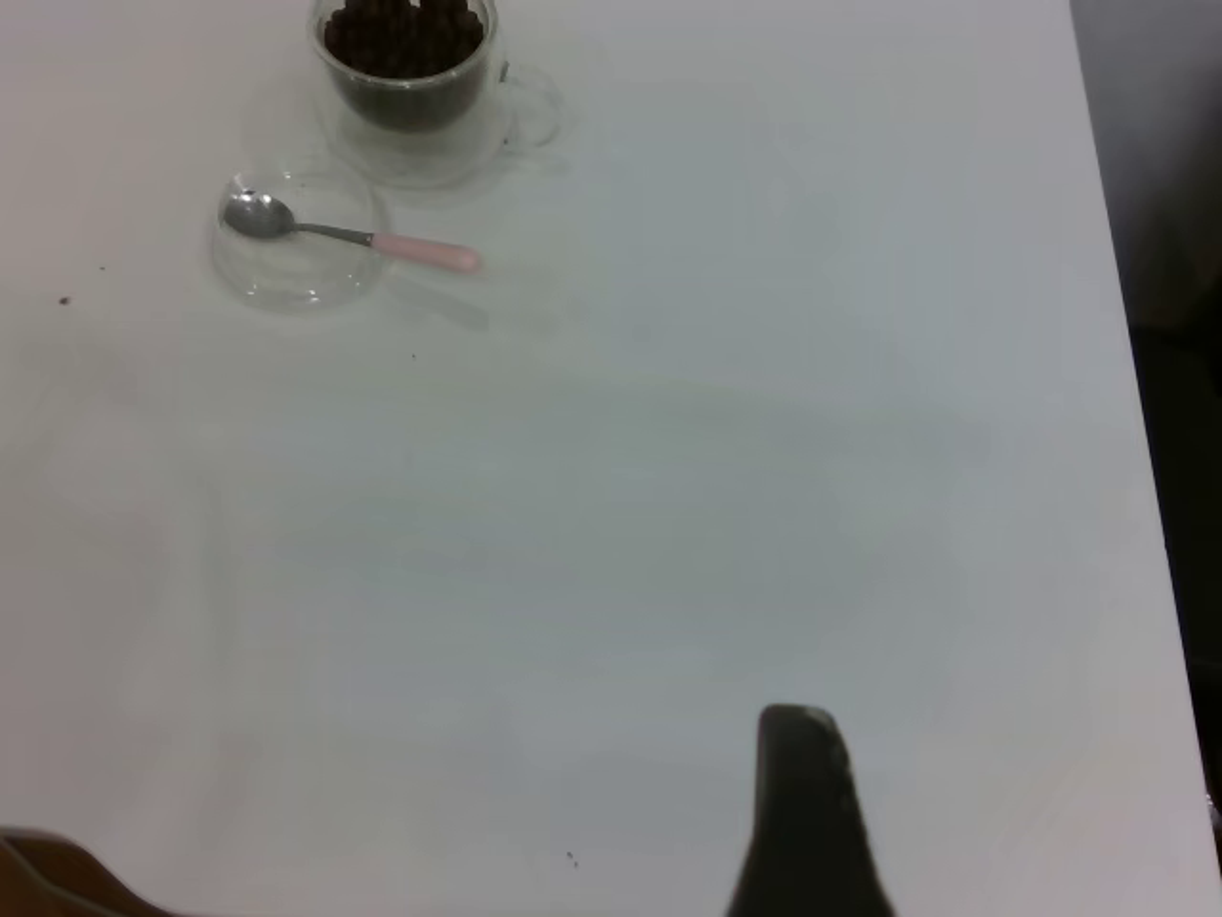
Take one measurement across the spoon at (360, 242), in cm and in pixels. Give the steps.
True size ≈ 12.5 cm
Opposite edges: (226, 207), (472, 272)
Size in the image = √((472 − 226)² + (272 − 207)²) = 254 px
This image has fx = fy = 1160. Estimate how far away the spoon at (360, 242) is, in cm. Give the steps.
Depth = focal length × true size ÷ size in the image = 1160 × 12.5 ÷ 254 = 57.1 cm
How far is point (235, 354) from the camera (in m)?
0.542
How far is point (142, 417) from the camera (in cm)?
52.3
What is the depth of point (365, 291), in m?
0.563
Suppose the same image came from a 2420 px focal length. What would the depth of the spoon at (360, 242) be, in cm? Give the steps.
Depth = focal length × true size ÷ size in the image = 2420 × 12.5 ÷ 254 = 119.1 cm
